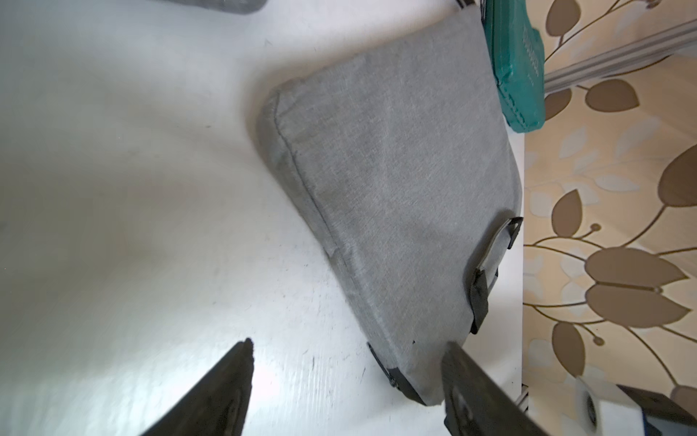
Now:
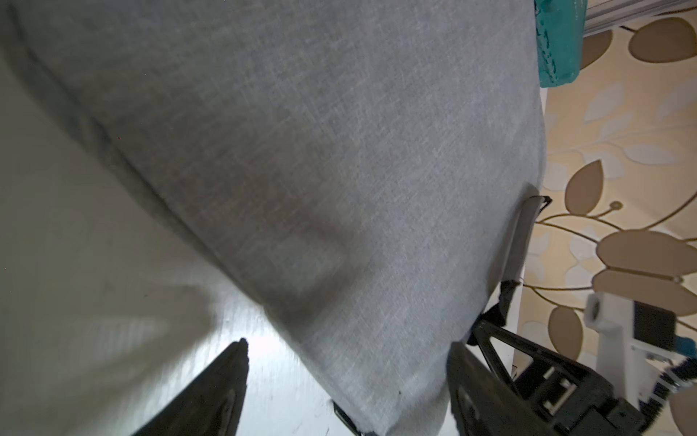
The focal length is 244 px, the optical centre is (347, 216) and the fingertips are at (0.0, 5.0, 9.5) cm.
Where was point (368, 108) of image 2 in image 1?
[388, 150]
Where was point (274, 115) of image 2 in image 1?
[345, 156]
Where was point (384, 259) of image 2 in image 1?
[399, 239]
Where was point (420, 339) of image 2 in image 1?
[426, 306]
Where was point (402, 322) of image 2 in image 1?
[412, 288]
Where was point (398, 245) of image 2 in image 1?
[406, 232]
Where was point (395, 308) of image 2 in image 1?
[407, 275]
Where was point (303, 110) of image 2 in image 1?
[358, 151]
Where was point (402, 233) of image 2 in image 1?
[408, 224]
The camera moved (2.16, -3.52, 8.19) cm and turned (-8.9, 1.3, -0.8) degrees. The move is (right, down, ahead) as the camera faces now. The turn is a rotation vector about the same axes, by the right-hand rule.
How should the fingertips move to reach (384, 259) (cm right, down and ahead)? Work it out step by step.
In image 1: (399, 239)
Lens distortion: small
With the camera's turn undone = (399, 239) rotated by (8.9, -1.3, 0.8) degrees = (393, 202)
Shift in y = 202 - 259 = -57 px
Pixels from centre = 202 - 216 = -14 px
Depth = (focal length * move down - pixels from centre * move ahead) / shift = (244 * (-3.52) - (-14) * 8.19) / (-57) = (-858.88 - (-114.66)) / (-57) = -744.22 / (-57) = 13.1 cm
Right of the camera: about 2.0 cm
Down from the camera: about 2.1 cm
Offset = (right, down, depth) - fingertips = (2.0, 2.1, 13.1) - (0.0, 5.0, 9.5) = (2.0, -2.9, 3.6) cm
Between the fingers? no
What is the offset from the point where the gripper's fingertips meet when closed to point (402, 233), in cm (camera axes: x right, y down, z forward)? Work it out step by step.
In image 1: (408, 224)
Lens distortion: small
With the camera's turn undone = (408, 224) rotated by (8.9, -1.3, 0.8) degrees = (403, 187)
Shift in y = 187 - 233 = -46 px
Pixels from centre = 187 - 216 = -29 px
Depth = (focal length * move down - pixels from centre * move ahead) / shift = (244 * (-3.52) - (-29) * 8.19) / (-46) = (-858.88 - (-237.51)) / (-46) = -621.37 / (-46) = 13.5 cm
Right of the camera = (x - centre x) * depth / focal length = (402 - 347) * 13.5 / 244 = 3.0 cm
Down from the camera = (y - centre y) * depth / focal length = (233 - 216) * 13.5 / 244 = 0.9 cm
Offset = (right, down, depth) - fingertips = (3.0, 0.9, 13.5) - (0.0, 5.0, 9.5) = (3.0, -4.1, 4.0) cm
Between the fingers? no
